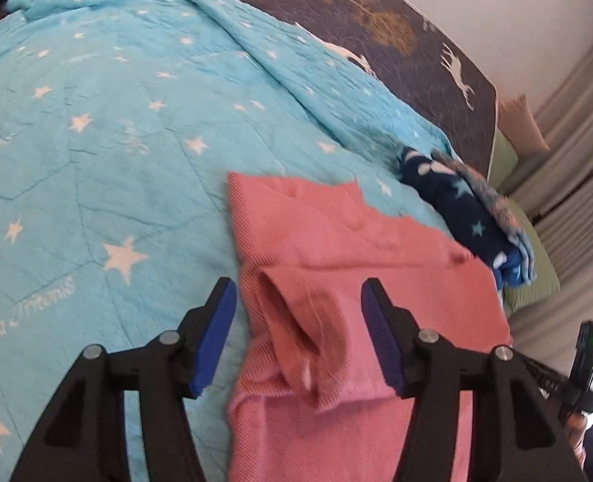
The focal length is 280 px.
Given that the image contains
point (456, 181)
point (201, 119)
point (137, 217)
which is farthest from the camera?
point (456, 181)

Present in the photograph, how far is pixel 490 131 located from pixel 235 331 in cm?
125.8

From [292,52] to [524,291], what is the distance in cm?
112.3

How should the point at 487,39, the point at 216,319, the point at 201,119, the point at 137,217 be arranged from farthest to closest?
the point at 487,39, the point at 201,119, the point at 137,217, the point at 216,319

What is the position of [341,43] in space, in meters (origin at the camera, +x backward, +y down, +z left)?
(-0.604, -0.535, -0.125)

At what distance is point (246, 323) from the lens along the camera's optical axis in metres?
0.151

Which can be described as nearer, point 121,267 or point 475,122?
point 121,267

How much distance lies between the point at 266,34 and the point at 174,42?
205mm

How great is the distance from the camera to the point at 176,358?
0.072 m

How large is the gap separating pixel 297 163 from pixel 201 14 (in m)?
0.456

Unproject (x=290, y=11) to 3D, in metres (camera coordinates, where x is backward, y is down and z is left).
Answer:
(-0.533, -0.594, 0.018)

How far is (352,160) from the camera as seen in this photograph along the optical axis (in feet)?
1.178

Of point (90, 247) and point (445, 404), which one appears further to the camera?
point (90, 247)

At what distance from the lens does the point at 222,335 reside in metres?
0.094

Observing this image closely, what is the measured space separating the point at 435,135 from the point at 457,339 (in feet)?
2.318

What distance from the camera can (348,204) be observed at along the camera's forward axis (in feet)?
0.836

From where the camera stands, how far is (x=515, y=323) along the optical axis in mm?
954

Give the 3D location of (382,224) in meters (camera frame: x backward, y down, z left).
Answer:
(-0.279, -0.017, -0.091)

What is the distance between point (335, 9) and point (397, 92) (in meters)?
0.321

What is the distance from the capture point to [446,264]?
1.011 feet

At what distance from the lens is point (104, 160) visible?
163 millimetres

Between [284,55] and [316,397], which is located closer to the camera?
[316,397]

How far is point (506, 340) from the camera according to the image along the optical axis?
252 millimetres
